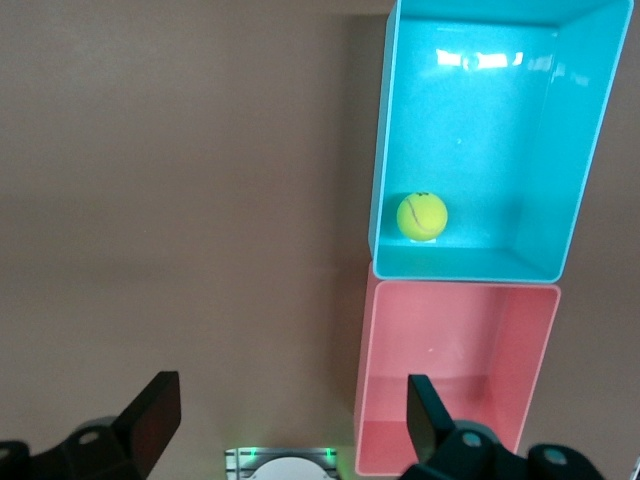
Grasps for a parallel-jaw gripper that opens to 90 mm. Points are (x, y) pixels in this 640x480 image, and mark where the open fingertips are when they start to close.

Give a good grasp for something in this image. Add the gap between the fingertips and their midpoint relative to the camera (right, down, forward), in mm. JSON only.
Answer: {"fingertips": [[388, 216], [450, 218]], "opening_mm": 85, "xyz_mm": [130, -32, 518]}

